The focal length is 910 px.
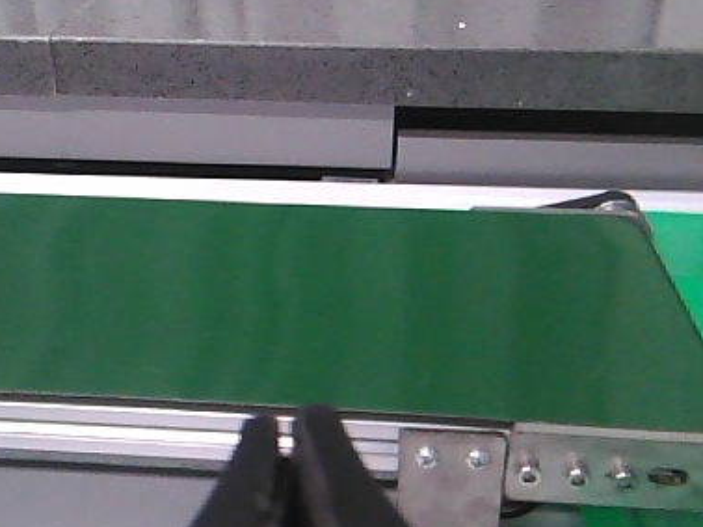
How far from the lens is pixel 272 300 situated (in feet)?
1.154

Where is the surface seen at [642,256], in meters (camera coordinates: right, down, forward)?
(0.119, -0.003, 0.384)

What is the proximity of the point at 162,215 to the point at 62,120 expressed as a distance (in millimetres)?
232

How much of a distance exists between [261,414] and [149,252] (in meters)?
0.118

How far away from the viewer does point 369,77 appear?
57.1cm

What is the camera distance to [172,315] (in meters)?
0.342

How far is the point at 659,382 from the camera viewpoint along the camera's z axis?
0.309 m

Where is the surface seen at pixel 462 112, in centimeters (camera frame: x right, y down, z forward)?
(7.2, -9.8, 59.4)

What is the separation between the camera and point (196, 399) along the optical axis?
0.300 metres

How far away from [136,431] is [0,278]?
107 millimetres

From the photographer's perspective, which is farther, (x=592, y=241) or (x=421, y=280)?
(x=592, y=241)

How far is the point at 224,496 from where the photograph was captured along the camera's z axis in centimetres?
9.2

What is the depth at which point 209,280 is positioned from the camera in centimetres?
36.5

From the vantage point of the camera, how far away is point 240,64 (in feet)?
1.875

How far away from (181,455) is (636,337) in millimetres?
165

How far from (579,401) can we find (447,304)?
68 millimetres

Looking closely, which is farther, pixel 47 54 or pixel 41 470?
pixel 47 54

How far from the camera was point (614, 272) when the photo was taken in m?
0.372

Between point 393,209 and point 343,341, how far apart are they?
10.7 cm

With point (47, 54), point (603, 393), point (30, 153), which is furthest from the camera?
point (30, 153)

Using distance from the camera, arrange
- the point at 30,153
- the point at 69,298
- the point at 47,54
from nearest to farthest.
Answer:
the point at 69,298 → the point at 47,54 → the point at 30,153

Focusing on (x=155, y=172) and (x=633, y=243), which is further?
(x=155, y=172)

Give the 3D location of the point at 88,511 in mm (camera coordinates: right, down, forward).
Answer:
(-103, 96, 354)
